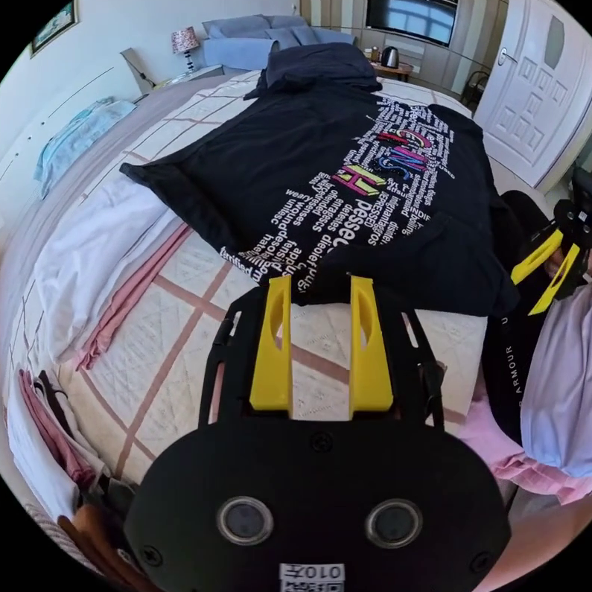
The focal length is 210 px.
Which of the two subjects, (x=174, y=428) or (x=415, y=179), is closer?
(x=174, y=428)

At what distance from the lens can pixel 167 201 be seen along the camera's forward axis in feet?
0.652

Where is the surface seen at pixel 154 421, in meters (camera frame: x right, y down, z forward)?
(-0.144, 0.127, 0.162)

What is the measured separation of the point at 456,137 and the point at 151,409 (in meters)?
0.686

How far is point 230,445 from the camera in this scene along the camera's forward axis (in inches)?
1.90

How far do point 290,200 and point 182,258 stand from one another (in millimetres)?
146

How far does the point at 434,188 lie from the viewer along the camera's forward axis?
0.230 metres

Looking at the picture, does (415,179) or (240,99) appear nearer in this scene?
(415,179)

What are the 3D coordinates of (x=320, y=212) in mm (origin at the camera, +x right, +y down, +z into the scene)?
(27, -93, 221)

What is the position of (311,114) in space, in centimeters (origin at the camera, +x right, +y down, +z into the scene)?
(2.4, -35.6, 31.4)

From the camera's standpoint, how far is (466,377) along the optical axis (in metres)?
0.152

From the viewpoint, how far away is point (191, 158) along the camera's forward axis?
11.72 inches

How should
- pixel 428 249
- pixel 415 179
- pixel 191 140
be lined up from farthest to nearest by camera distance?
pixel 191 140, pixel 415 179, pixel 428 249

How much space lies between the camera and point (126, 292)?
198 mm

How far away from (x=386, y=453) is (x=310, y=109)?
19.94 inches

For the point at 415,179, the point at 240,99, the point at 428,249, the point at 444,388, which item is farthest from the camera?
the point at 240,99

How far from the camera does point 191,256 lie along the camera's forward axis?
226 millimetres

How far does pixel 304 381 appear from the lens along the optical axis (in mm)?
167

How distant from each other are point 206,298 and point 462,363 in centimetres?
26.3

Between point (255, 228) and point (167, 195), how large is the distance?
116 millimetres

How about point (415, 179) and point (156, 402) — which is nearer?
point (156, 402)

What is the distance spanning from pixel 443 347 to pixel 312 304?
0.440 ft

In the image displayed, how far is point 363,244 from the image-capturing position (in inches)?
7.88
